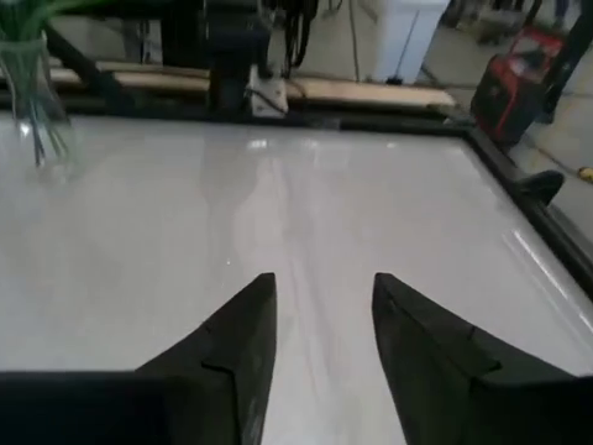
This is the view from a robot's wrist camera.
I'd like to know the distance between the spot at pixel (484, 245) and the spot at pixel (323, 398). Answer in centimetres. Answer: Roughly 26.6 cm in a straight line.
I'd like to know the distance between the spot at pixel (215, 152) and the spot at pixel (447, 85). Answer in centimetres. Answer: Roughly 291.2 cm in a straight line.
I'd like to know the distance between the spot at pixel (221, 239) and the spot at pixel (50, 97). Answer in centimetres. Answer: Roughly 21.4 cm in a straight line.
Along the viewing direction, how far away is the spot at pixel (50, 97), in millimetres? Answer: About 377 mm from the camera.
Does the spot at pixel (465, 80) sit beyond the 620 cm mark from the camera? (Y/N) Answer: N
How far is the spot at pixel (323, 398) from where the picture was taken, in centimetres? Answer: 29.3 cm.
